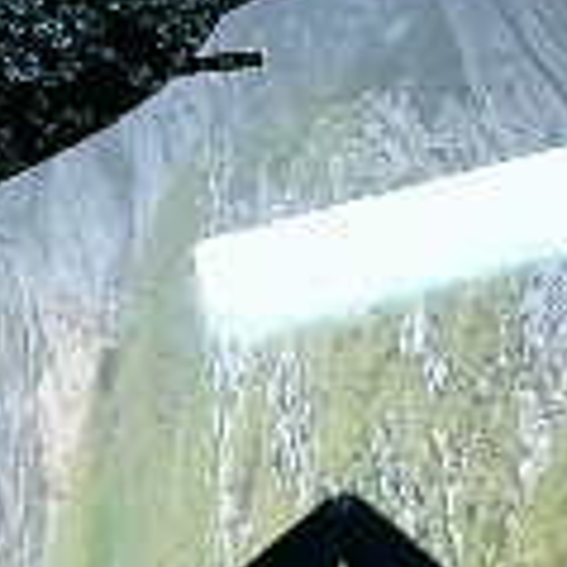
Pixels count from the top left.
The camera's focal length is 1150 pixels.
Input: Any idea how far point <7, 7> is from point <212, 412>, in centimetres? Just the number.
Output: 20.9
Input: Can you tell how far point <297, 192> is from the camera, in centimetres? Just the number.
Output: 56.8
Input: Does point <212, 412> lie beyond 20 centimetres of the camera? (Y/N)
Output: Y.
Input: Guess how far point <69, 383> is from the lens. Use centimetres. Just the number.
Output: 52.7
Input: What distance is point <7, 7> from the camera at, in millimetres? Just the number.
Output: 540
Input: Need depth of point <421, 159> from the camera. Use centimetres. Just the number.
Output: 57.5
